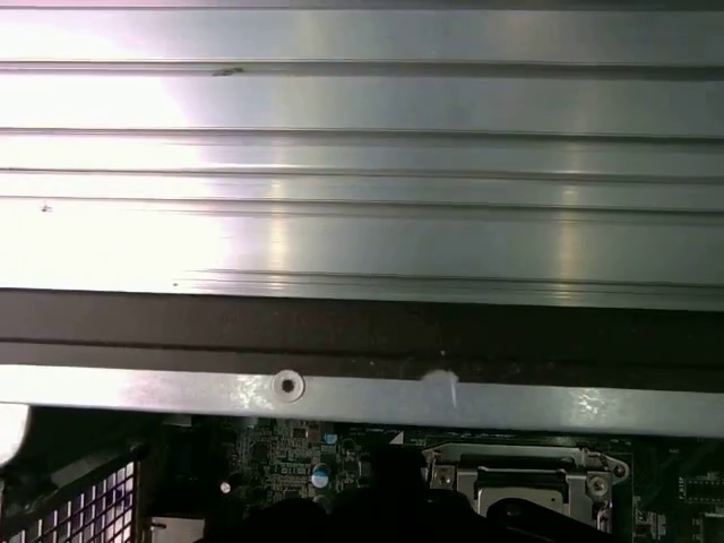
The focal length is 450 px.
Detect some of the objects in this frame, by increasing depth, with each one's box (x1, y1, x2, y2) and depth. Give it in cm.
black metal grille: [3, 463, 137, 543]; 16.1 cm
green computer motherboard: [200, 419, 724, 543]; 20.6 cm

